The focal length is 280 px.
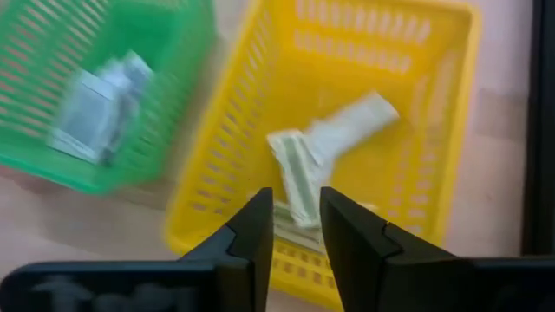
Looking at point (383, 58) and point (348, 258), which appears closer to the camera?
point (348, 258)

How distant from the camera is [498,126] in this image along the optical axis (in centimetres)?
17.9

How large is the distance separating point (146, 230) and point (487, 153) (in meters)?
0.22

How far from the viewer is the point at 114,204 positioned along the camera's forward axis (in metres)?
0.19

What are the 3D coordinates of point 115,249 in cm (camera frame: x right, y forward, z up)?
(-10.2, 17.9, -6.0)

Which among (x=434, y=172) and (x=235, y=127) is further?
(x=235, y=127)

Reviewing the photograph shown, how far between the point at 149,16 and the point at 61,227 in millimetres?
164

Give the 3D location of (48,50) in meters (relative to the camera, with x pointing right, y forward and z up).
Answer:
(-0.151, 0.187, 0.070)

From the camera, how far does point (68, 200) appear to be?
0.19 m

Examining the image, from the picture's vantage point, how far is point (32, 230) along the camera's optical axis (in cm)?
18.7

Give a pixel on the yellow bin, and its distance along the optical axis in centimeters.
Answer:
[416, 103], 17.5 centimeters

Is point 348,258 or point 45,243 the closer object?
point 348,258

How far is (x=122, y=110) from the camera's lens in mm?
181

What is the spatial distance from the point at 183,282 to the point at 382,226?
0.189 ft

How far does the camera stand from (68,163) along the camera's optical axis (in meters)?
0.16

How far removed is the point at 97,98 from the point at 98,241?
0.09m

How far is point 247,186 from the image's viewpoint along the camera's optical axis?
0.18 meters

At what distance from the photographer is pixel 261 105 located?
183mm
